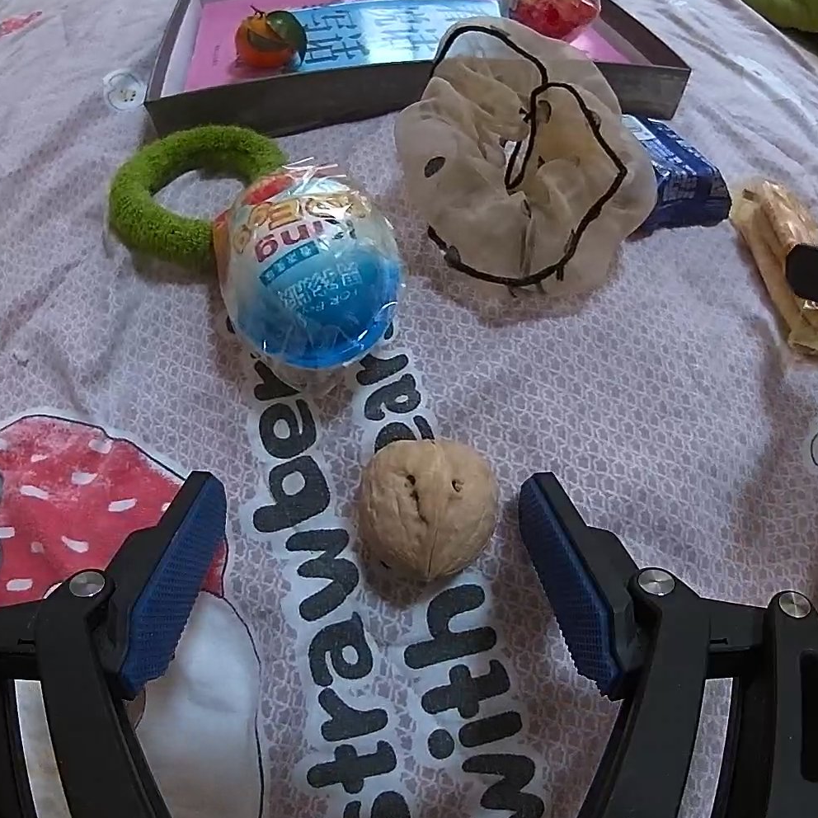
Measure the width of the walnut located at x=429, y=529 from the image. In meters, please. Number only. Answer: 0.032
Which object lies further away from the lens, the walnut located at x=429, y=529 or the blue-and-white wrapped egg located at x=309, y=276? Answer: blue-and-white wrapped egg
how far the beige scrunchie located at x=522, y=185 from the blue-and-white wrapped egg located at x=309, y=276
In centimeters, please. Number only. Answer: 8.3
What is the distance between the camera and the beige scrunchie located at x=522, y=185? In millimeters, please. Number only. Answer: 160
